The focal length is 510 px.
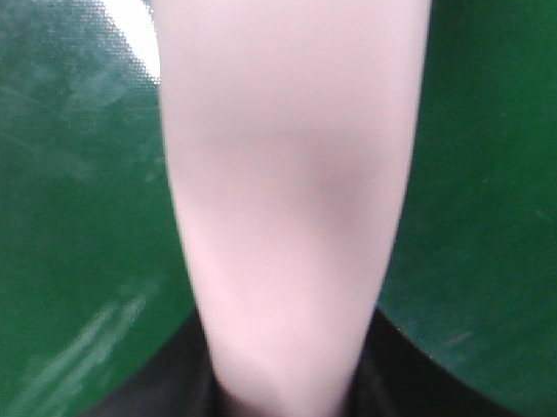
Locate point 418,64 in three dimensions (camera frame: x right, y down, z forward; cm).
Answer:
(2.3, -2.4, 8.3)

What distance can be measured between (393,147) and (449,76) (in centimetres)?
9.2

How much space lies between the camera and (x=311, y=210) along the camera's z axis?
0.253 ft

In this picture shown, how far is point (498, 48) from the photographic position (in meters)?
0.16

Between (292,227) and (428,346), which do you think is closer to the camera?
(292,227)

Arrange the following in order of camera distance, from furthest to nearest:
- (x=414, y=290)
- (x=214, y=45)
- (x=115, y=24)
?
(x=414, y=290) → (x=115, y=24) → (x=214, y=45)

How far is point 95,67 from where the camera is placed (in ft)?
0.53

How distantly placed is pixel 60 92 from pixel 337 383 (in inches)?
5.13

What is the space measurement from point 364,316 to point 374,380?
0.01m

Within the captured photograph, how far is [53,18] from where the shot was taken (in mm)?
157

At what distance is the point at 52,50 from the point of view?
16.0 centimetres

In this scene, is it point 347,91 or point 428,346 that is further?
point 428,346

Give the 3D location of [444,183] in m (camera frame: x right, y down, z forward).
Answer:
(0.056, -0.008, 0.170)

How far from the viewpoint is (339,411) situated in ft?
0.29

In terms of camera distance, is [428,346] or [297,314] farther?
[428,346]

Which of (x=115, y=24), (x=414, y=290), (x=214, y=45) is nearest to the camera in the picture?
(x=214, y=45)

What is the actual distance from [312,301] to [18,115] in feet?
0.43

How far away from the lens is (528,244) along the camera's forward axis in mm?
176

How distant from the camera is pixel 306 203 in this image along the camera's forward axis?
3.01 inches

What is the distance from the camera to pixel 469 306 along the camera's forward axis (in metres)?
0.18

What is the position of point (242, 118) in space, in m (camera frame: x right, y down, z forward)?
(-0.005, -0.013, 0.072)

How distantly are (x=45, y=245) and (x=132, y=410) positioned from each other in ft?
0.41

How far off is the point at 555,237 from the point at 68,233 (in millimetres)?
168
